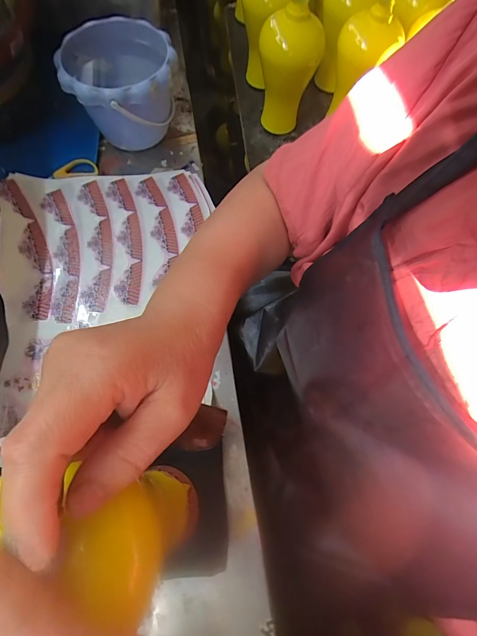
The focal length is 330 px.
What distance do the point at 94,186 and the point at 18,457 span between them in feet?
1.555

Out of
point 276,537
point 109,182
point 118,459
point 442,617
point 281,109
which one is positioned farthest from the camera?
point 281,109

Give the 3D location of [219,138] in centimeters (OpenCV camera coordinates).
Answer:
(-6.7, -61.7, 114.8)

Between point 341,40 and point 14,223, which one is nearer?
point 14,223

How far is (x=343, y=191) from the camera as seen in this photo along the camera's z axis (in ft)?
0.790

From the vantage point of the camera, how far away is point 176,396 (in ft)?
0.538

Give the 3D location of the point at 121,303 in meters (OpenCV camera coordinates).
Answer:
(-0.149, -0.018, 0.424)

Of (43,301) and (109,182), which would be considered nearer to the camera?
(43,301)

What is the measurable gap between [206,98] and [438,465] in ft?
3.020

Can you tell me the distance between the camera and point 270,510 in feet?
1.362

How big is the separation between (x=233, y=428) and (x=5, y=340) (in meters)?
0.300

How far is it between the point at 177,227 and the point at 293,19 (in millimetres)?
340

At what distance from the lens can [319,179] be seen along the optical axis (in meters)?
0.265

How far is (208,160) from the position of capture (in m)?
1.122

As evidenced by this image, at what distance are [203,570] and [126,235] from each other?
0.408 m

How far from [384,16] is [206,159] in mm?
710

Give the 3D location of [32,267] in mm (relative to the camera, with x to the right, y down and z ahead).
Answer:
(-276, -67, 445)

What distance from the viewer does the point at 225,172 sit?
1.202 meters

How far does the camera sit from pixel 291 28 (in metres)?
0.484

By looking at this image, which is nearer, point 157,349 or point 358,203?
point 157,349

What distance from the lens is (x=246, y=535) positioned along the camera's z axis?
0.349 meters

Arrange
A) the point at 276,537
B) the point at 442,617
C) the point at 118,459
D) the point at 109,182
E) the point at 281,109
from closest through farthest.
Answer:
1. the point at 118,459
2. the point at 442,617
3. the point at 276,537
4. the point at 109,182
5. the point at 281,109

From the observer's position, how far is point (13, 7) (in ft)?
1.312
